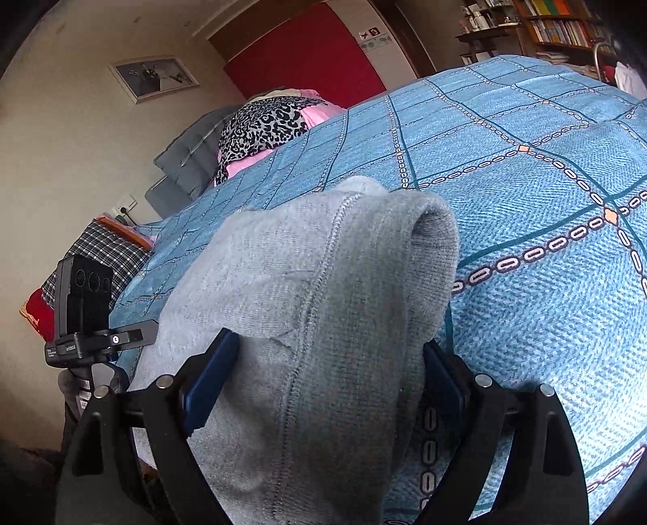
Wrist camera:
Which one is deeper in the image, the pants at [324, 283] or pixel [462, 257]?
pixel [462, 257]
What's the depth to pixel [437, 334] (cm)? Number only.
10.5
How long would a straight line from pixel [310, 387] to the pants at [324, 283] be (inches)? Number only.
1.6
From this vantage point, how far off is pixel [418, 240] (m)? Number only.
0.105
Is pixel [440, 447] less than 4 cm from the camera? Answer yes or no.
no
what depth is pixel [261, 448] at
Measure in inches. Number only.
3.2
